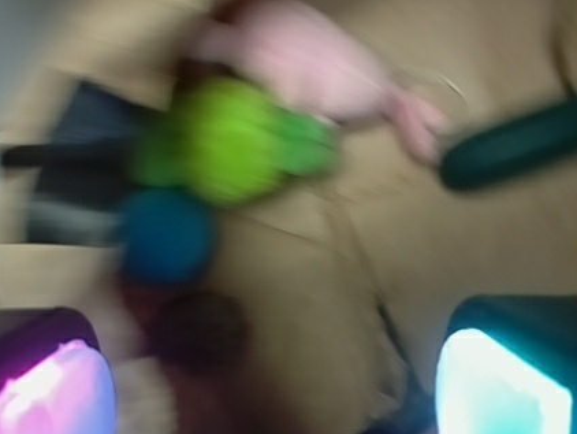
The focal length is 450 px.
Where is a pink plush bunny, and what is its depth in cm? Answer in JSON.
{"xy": [272, 37], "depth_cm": 14.9}
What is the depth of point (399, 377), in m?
0.18
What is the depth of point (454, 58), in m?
0.18
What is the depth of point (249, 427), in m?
0.19
